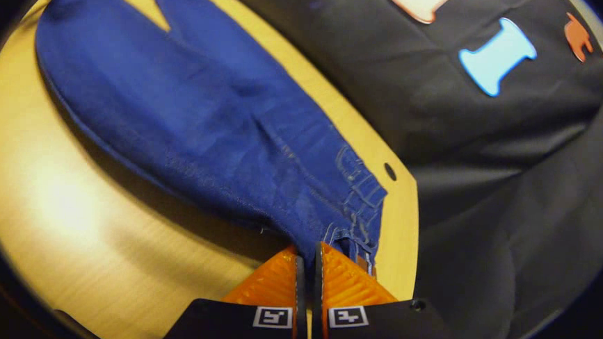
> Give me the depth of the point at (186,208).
It's 5.8in away.
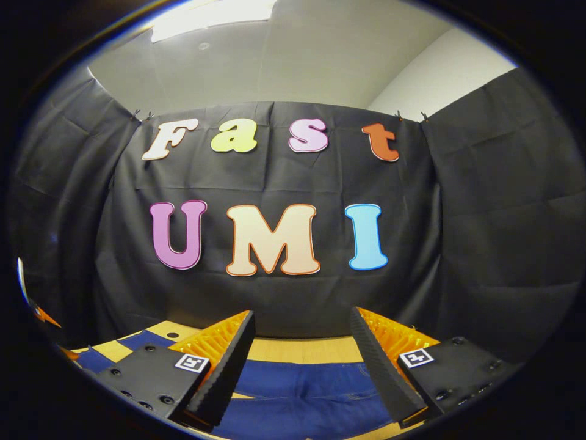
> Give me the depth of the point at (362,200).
It's 31.9in away.
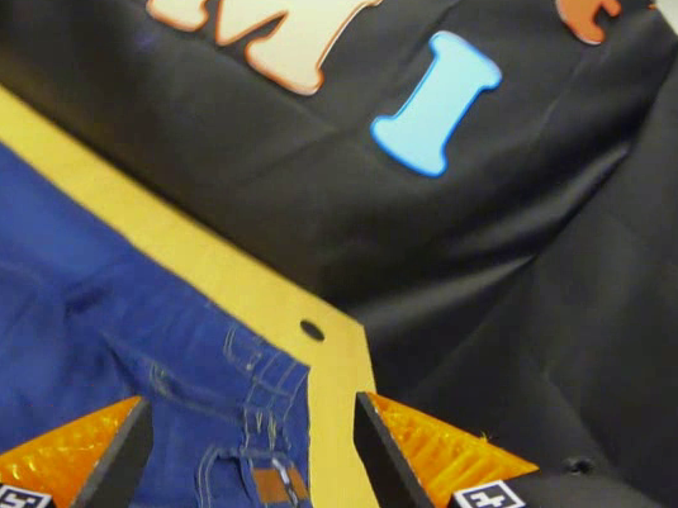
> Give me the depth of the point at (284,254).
It's 31.7in away.
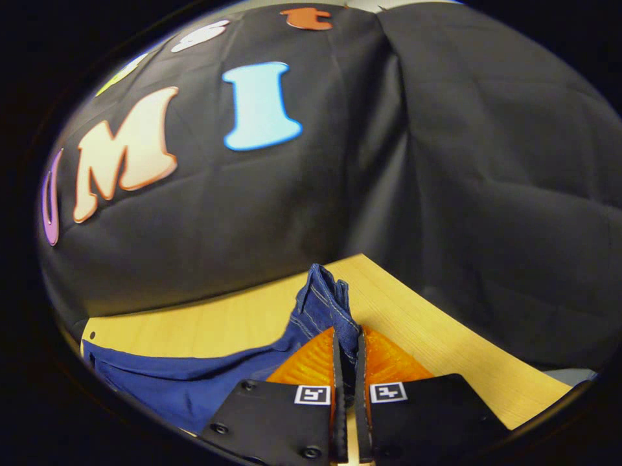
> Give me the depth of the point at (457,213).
It's 19.4in away.
